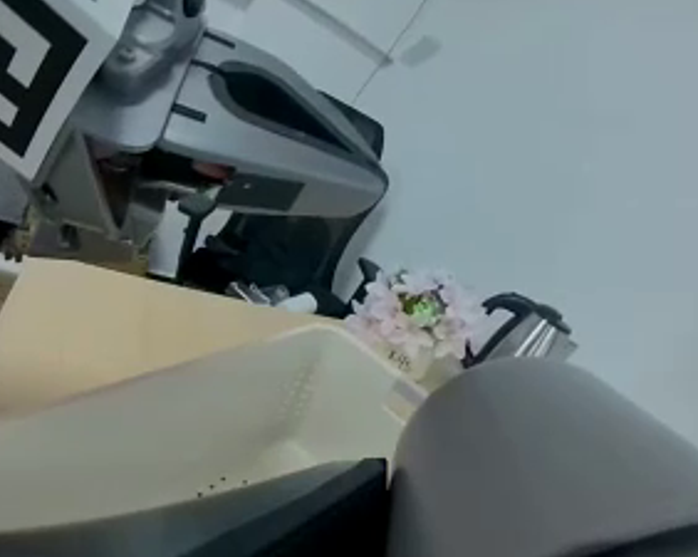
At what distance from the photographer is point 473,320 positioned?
534 mm

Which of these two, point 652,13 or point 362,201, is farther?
point 652,13

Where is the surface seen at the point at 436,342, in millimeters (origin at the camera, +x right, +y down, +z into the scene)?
(122, 91, 509)

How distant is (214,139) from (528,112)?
1.159 meters

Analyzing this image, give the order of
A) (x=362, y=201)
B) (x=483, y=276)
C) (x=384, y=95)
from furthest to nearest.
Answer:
(x=384, y=95) → (x=483, y=276) → (x=362, y=201)

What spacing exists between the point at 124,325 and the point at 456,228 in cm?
100.0

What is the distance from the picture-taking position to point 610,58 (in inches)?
31.83

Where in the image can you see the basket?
(176,399)

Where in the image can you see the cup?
[558,454]

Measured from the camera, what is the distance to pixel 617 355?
686 mm

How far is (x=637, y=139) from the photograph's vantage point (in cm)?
72.4

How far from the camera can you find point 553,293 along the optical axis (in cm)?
85.0

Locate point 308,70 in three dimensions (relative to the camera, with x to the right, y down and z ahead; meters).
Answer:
(-0.188, -0.874, 1.474)

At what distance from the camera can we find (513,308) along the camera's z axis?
2.176 feet

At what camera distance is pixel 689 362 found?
55.5cm

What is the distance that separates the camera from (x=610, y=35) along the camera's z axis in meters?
0.812

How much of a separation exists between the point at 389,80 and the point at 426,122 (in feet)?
1.198

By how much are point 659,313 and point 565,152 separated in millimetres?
504

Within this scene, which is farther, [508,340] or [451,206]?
[451,206]
